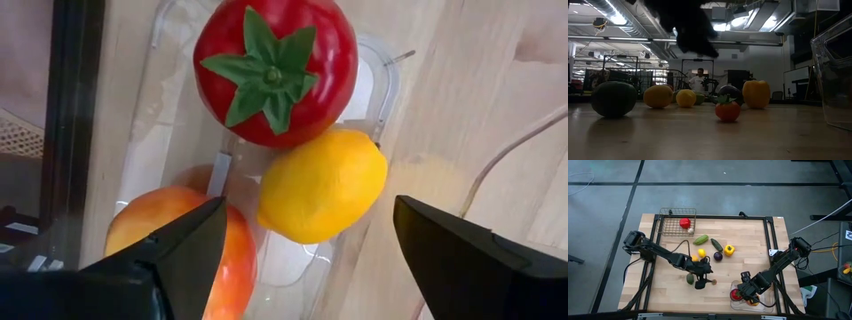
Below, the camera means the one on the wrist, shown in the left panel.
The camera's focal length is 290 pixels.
EE vertical move in image to aim at the tray at (383, 75) - Up.
the tray at (383, 75) L/R of the fingertips - Right.
remaining stroke from the fingertips to the tray at (383, 75) - 0.08 m.
